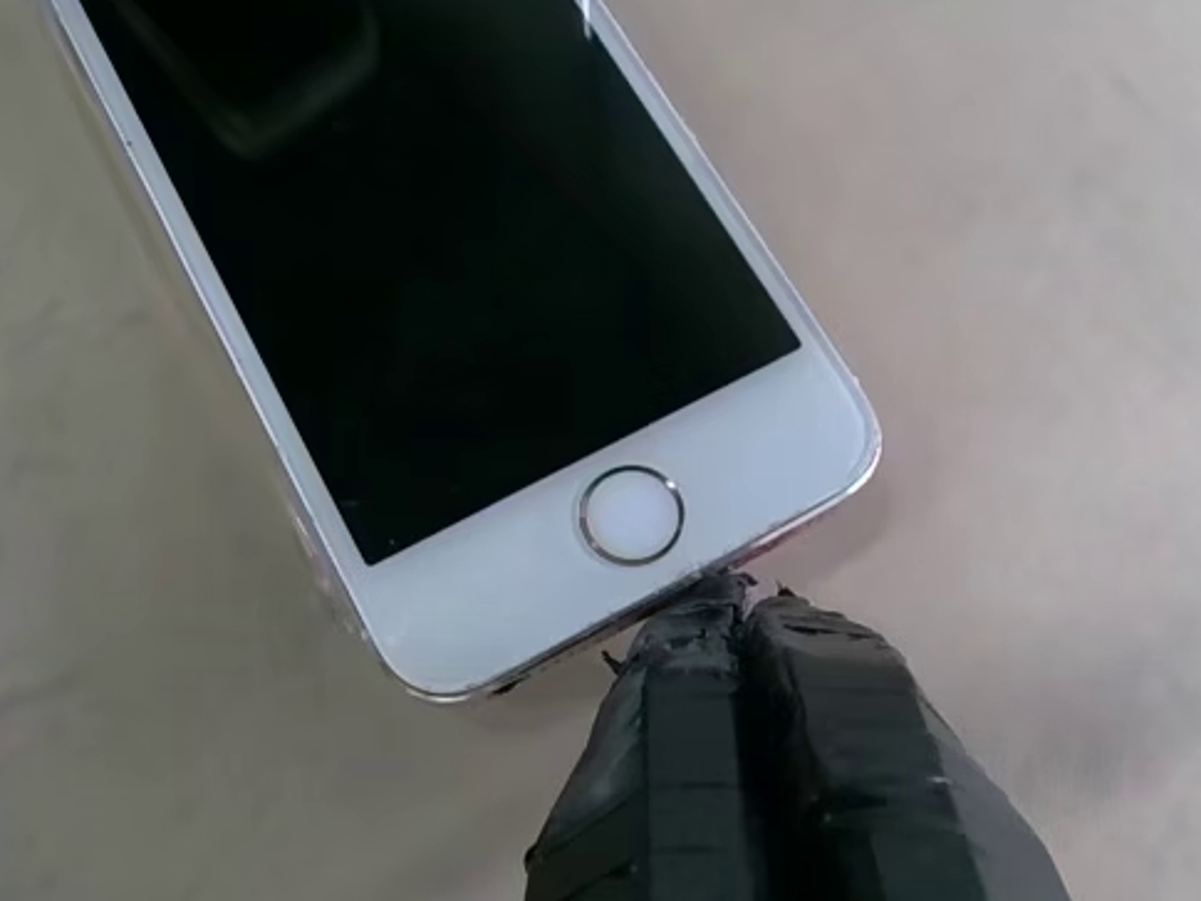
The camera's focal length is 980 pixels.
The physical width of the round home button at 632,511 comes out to 0.011 m.
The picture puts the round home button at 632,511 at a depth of 0.100 m.
